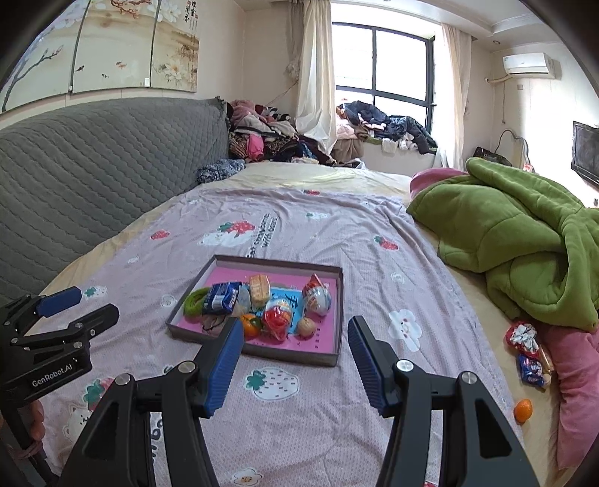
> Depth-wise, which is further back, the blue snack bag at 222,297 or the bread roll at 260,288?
the bread roll
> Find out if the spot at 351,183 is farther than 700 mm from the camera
yes
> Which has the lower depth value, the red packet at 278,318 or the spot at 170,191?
the red packet at 278,318
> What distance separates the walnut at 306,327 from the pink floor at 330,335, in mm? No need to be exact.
46 mm
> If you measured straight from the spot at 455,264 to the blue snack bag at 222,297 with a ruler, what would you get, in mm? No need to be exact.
594 mm
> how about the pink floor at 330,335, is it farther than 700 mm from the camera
no
